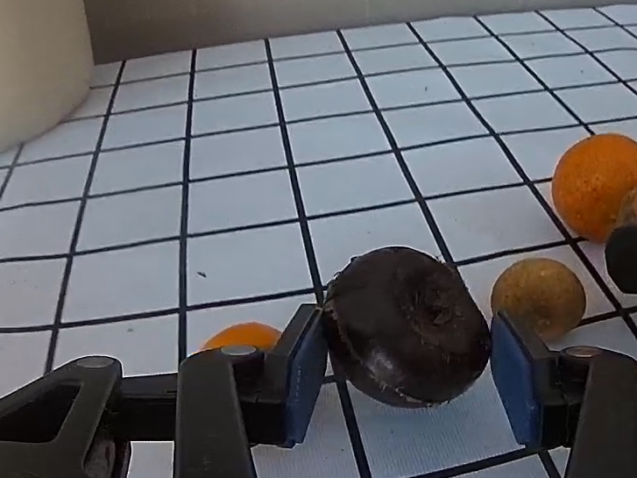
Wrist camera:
### To increase the gap between the larger orange at pixel x=593, y=178 and the dark round fruit at pixel x=403, y=324 by moving only the larger orange at pixel x=593, y=178, do I sweep it right or left in the image?
right

### If I stand where the camera is, which way do I move my hand to go from the dark round fruit at pixel x=403, y=324 to the larger orange at pixel x=593, y=178, right or left?
right

### Using a camera frame where z increases straight out from the lens, is the z value of the dark round fruit at pixel x=403, y=324 larger than that of the larger orange at pixel x=593, y=178?
no

